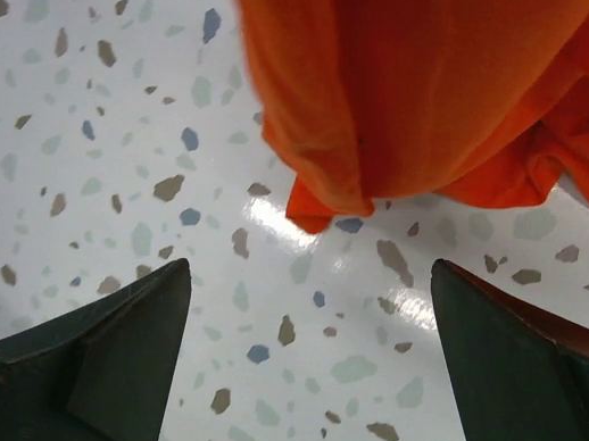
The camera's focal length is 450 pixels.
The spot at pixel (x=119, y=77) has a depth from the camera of 31 centimetres.
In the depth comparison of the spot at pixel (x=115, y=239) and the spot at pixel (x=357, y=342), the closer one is the spot at pixel (x=357, y=342).
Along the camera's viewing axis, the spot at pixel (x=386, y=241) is 25 centimetres out.
